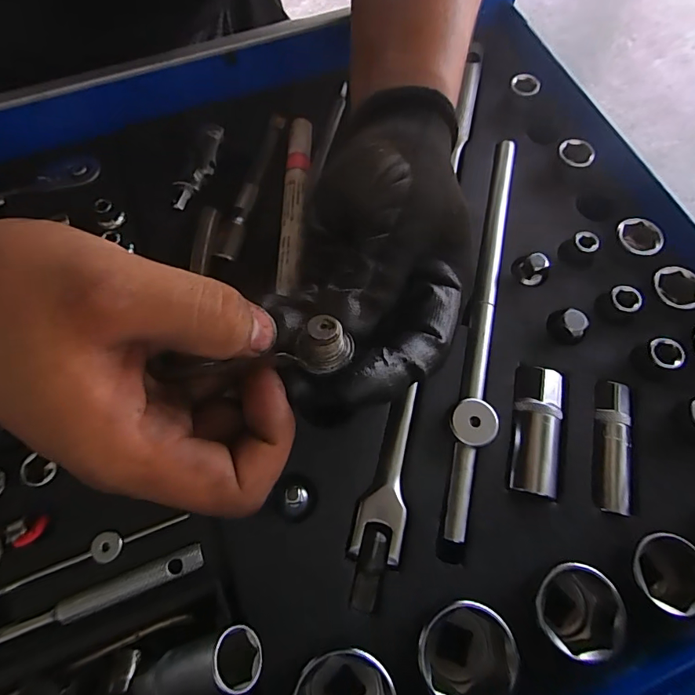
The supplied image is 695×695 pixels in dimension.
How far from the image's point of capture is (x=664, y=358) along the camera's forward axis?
0.727ft

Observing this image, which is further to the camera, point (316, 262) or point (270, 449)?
point (316, 262)

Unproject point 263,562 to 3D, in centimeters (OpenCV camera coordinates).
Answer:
(-3.8, 9.8, 20.1)

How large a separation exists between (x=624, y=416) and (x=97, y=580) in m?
0.261

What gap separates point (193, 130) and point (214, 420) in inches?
8.63

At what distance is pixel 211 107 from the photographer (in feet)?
1.003

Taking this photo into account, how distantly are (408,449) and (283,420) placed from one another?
3.48 inches

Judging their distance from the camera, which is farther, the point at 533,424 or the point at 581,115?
the point at 581,115

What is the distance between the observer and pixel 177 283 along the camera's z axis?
5.24 inches

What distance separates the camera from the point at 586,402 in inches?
8.90

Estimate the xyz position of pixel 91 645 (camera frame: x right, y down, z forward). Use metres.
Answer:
(-0.110, 0.128, 0.190)

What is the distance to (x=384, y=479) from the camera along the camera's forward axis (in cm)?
21.5

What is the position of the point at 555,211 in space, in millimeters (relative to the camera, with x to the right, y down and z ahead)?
(128, -84, 272)

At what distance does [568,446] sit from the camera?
8.63 inches

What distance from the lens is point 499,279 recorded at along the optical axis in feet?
0.834

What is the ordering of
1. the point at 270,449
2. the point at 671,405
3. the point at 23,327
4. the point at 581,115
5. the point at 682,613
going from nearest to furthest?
the point at 23,327 → the point at 270,449 → the point at 682,613 → the point at 671,405 → the point at 581,115

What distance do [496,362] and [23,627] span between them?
9.90 inches

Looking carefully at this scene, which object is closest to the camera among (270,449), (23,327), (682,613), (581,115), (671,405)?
(23,327)

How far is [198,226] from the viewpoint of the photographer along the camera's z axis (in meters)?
0.259

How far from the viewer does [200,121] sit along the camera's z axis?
298 millimetres

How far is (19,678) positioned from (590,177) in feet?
1.266

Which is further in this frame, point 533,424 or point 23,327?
point 533,424

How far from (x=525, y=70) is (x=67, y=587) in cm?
39.7
